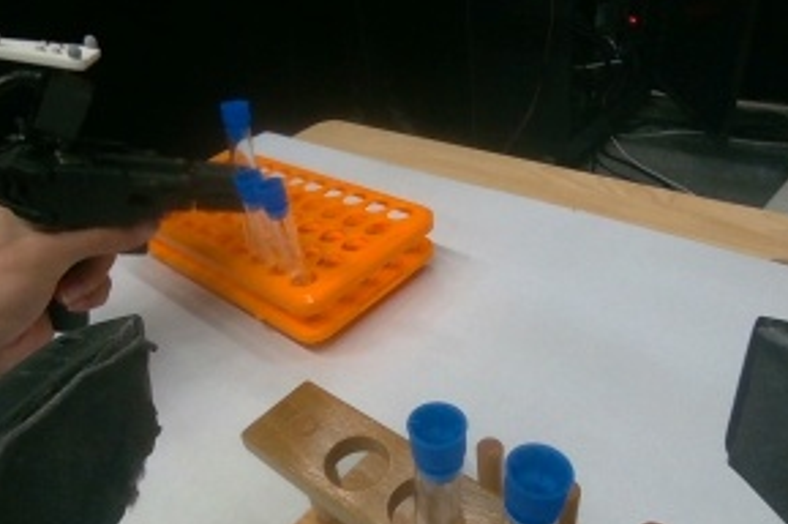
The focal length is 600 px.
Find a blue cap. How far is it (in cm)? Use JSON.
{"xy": [437, 421], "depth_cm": 16.4}
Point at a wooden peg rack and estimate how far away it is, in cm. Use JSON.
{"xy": [320, 443], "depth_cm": 21.3}
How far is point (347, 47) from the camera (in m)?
1.676
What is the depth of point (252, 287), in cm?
38.3
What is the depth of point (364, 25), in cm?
164.2
